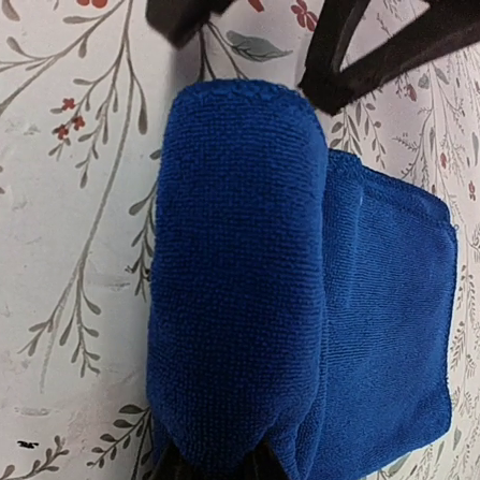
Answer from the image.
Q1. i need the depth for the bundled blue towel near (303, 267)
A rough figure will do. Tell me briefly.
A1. About 79mm from the camera.

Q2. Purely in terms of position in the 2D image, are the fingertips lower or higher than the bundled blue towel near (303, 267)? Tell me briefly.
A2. The fingertips are lower in the 2D image.

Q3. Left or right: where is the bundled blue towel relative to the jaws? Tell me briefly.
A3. right

